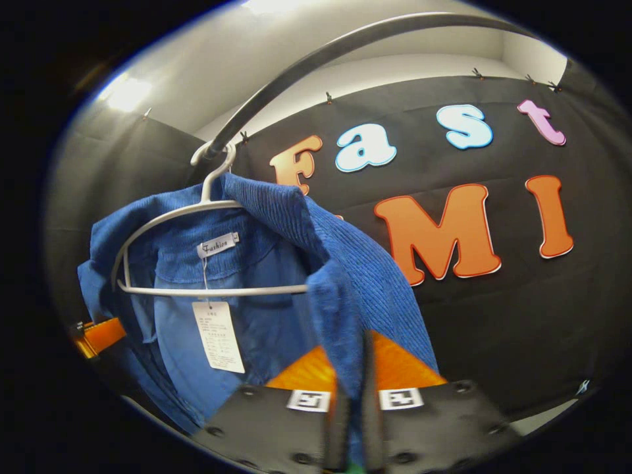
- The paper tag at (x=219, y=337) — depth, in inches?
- 7.8 inches
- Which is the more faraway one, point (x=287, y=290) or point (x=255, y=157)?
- Point (x=255, y=157)
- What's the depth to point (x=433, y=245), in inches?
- 23.7 inches
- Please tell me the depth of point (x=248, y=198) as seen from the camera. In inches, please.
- 6.1 inches
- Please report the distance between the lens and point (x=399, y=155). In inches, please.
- 27.1 inches
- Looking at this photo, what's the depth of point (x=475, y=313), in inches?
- 19.9 inches
